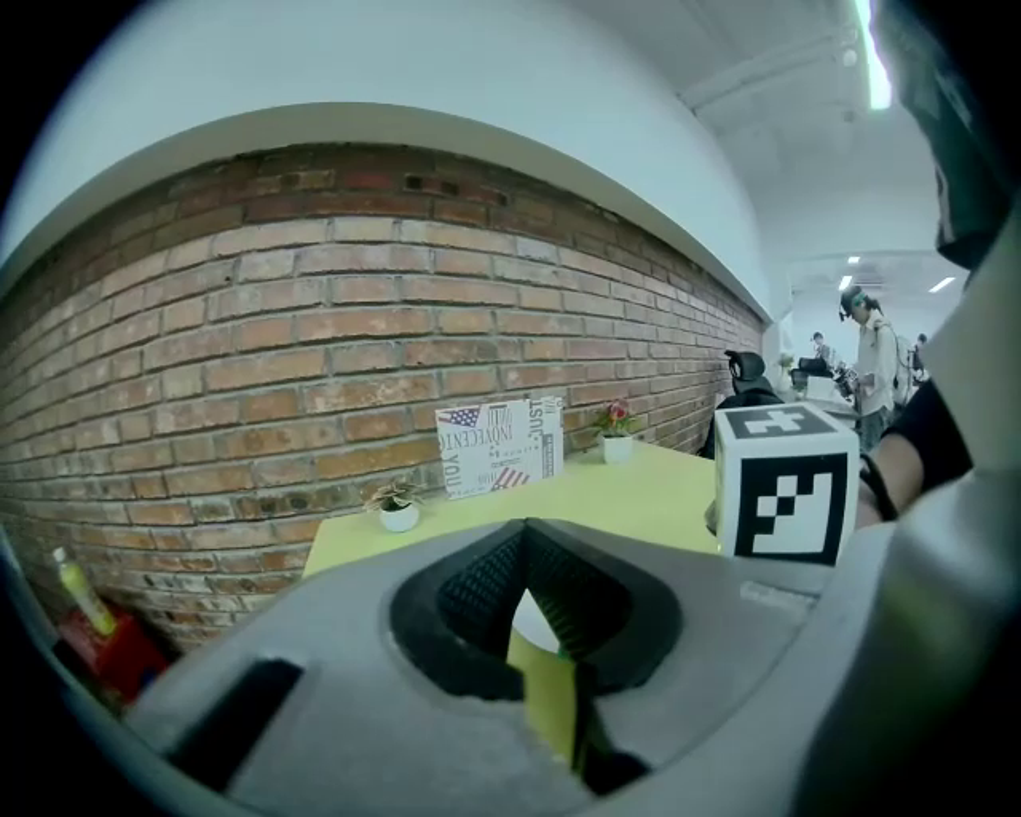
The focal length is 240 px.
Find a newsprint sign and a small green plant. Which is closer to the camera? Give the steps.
Newsprint sign: at (495, 447), depth ~ 45.0 cm
Small green plant: at (394, 495), depth ~ 32.2 cm
Comparison: 32.2 < 45.0
Answer: small green plant
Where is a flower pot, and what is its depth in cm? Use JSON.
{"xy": [618, 449], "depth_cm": 52.7}
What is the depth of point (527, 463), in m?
0.48
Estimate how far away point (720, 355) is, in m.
1.12
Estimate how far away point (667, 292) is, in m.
0.78
